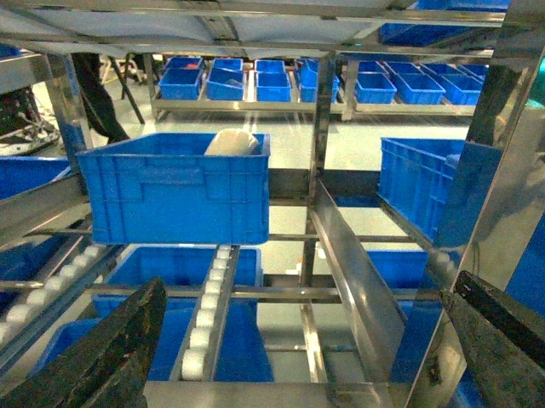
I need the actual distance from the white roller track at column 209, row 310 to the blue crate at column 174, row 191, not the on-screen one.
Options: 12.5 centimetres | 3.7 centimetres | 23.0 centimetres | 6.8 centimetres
23.0 centimetres
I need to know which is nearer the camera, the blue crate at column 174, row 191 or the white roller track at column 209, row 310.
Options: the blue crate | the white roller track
the white roller track
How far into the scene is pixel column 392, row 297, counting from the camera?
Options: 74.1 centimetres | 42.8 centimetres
42.8 centimetres
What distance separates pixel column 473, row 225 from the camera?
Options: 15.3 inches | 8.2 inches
8.2 inches
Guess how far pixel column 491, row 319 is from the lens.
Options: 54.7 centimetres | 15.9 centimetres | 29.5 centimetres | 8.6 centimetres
8.6 centimetres
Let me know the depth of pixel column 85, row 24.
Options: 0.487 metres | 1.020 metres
0.487 metres
